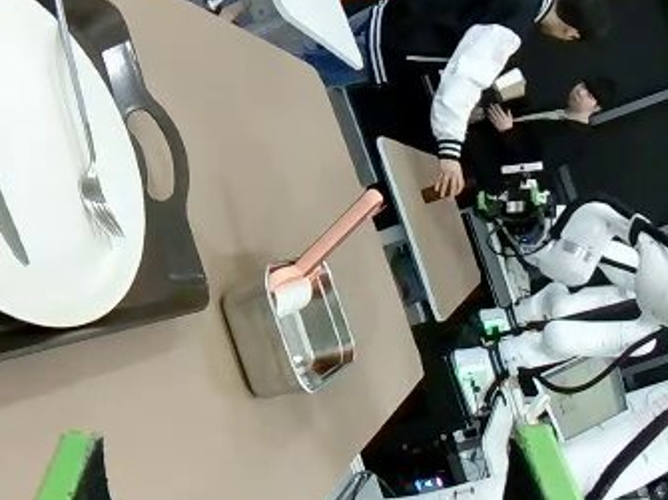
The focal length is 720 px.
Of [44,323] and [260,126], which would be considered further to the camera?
[260,126]

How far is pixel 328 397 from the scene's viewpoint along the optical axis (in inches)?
32.42

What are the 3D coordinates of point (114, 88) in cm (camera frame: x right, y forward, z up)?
(-18.4, 58.0, 13.6)

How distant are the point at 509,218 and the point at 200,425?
890 millimetres

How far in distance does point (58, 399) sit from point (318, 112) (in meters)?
0.847

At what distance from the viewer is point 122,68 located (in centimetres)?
58.8

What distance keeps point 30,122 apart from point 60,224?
0.245 ft

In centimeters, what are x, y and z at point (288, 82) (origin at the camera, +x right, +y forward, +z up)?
(-6.9, 109.4, 25.8)

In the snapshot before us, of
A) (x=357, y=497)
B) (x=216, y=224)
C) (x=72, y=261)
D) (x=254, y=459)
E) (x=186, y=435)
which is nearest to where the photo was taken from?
(x=72, y=261)

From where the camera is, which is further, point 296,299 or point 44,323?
point 296,299

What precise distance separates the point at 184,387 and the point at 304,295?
0.213m

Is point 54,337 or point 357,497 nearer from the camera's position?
point 54,337

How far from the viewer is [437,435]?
2047 mm

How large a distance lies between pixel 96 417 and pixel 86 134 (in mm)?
206

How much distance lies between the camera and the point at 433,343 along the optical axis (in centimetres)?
209.9

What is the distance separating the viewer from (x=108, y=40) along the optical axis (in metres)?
0.591

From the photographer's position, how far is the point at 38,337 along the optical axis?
1.351 feet

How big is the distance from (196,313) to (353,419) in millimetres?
368

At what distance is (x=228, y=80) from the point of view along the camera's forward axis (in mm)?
872

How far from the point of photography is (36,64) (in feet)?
1.588

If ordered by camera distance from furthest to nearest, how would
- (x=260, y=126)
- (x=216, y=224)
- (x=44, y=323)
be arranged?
(x=260, y=126)
(x=216, y=224)
(x=44, y=323)

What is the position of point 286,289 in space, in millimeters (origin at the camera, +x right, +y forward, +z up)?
(-46, 700, -39)

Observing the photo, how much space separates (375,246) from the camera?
124.8 cm
